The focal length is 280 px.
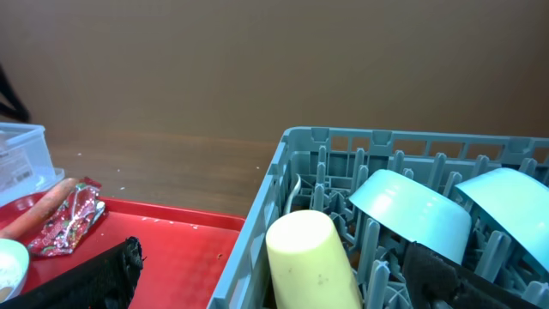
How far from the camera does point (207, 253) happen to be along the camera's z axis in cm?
34.4

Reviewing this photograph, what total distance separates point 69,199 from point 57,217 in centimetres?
2.9

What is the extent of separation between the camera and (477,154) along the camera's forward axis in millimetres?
421

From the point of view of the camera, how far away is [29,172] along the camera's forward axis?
46.5 centimetres

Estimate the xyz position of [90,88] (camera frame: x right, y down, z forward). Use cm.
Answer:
(-48.4, -17.2, 73.6)

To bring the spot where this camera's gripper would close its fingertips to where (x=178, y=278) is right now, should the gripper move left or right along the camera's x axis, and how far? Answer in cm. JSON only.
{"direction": "left", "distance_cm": 10.4}

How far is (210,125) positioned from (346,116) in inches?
12.83

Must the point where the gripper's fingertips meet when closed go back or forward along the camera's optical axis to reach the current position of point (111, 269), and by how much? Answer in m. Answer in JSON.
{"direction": "back", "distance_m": 0.017}

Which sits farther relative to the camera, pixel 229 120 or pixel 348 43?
pixel 229 120

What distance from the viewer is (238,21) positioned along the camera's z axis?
573 mm

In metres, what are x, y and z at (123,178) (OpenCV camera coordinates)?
(-0.282, 0.048, 0.524)

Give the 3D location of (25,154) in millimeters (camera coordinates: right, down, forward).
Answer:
(-405, 2, 453)

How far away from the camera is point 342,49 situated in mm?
547

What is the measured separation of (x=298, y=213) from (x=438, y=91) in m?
0.454

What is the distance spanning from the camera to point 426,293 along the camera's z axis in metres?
0.082

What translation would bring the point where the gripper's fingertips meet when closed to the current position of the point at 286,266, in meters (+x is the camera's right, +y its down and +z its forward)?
(0.011, 0.050, 0.113)

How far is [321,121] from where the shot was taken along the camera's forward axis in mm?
619

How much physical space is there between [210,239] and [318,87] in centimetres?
38.3

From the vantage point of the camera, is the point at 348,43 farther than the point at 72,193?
Yes

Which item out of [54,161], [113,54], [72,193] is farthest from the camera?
[113,54]

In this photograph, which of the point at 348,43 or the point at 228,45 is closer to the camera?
the point at 348,43

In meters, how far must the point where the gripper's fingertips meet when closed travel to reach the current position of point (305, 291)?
0.134

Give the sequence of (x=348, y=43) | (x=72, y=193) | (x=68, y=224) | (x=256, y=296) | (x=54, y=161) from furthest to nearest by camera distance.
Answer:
1. (x=54, y=161)
2. (x=348, y=43)
3. (x=72, y=193)
4. (x=68, y=224)
5. (x=256, y=296)

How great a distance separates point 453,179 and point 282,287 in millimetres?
248

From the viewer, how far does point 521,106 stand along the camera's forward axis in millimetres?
514

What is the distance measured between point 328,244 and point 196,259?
0.193 metres

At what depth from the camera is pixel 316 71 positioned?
0.577 m
